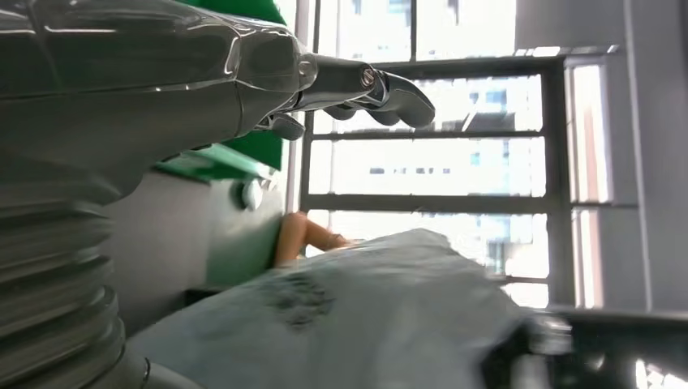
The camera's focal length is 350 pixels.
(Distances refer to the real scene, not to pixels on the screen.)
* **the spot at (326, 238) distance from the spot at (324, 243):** 13 millimetres
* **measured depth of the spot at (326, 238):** 854 millimetres
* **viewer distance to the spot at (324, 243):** 850 millimetres
